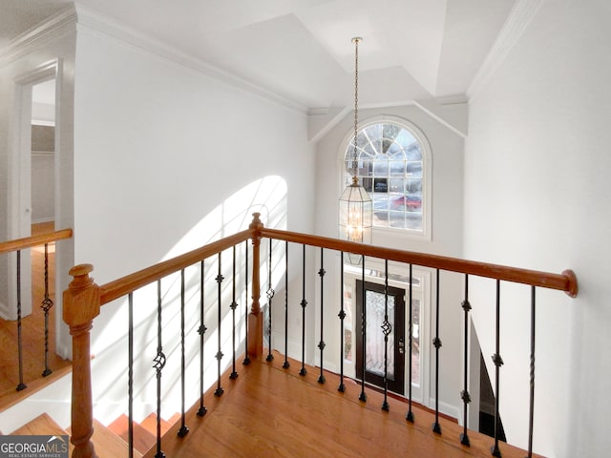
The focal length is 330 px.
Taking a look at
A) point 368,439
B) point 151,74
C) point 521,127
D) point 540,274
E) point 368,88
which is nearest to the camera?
point 540,274

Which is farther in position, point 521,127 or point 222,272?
point 222,272

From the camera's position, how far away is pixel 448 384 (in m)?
5.12

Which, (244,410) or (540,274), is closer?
(540,274)

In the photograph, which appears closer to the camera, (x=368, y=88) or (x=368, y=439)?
(x=368, y=439)

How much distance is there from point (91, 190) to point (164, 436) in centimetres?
172

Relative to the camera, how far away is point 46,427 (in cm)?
203

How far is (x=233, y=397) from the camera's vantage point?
190 centimetres

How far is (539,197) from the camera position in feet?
5.90

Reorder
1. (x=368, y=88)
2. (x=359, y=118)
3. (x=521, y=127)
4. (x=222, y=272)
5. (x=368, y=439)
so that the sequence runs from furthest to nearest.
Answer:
(x=359, y=118) > (x=368, y=88) > (x=222, y=272) > (x=521, y=127) > (x=368, y=439)

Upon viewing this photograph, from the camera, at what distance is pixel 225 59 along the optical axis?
3.21 meters

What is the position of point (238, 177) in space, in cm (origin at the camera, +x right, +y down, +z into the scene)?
(-81, -61, 394)

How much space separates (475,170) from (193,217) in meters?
3.23

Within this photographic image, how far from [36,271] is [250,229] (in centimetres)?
359

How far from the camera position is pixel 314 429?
1.67 m

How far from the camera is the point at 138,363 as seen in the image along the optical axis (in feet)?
9.40

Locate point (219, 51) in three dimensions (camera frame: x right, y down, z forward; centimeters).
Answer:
(-79, -164, 301)

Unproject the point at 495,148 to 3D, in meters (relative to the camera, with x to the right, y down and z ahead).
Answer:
(1.63, -0.69, 2.80)

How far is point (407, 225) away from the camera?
17.8 ft

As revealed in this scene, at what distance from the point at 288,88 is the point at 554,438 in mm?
4195

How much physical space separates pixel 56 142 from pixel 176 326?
1865mm

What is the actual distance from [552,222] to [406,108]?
4.05m

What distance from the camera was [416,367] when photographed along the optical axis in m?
5.45
